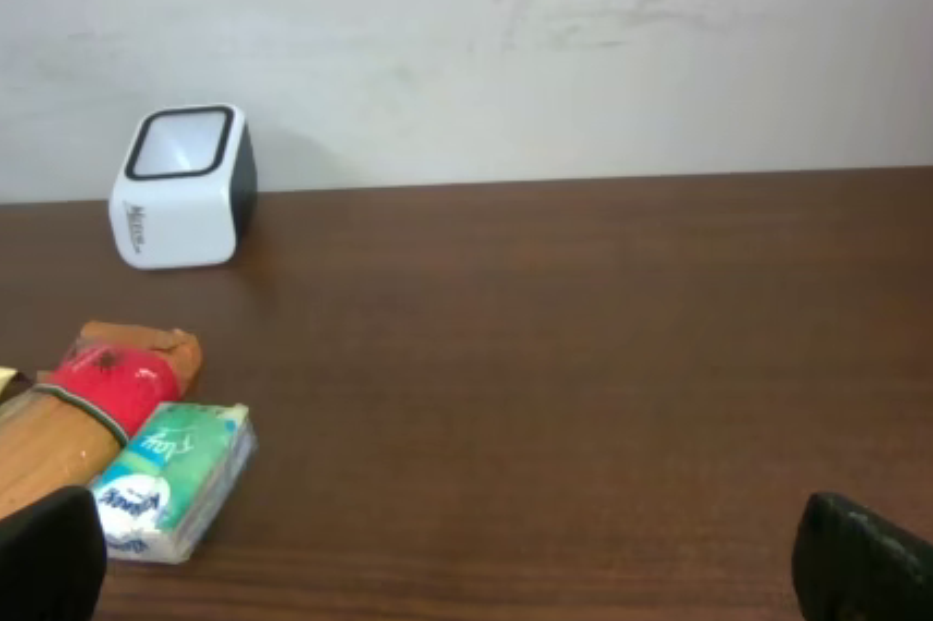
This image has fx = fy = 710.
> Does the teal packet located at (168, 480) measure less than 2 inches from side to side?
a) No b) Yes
a
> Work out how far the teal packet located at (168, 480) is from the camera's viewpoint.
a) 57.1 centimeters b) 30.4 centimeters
b
